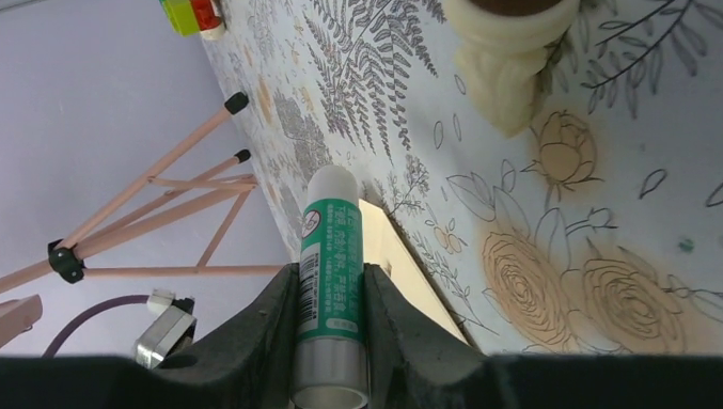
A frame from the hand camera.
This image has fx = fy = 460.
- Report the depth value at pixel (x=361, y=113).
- 21.9 cm.
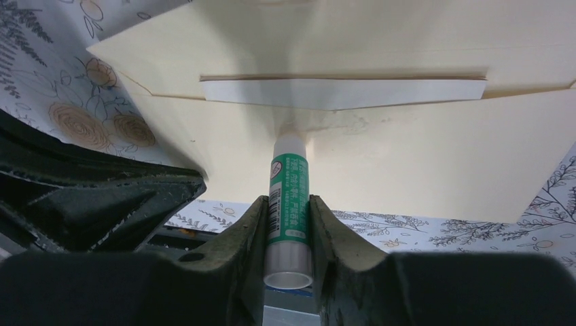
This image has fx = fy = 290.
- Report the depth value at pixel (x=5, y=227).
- 11.4 cm.
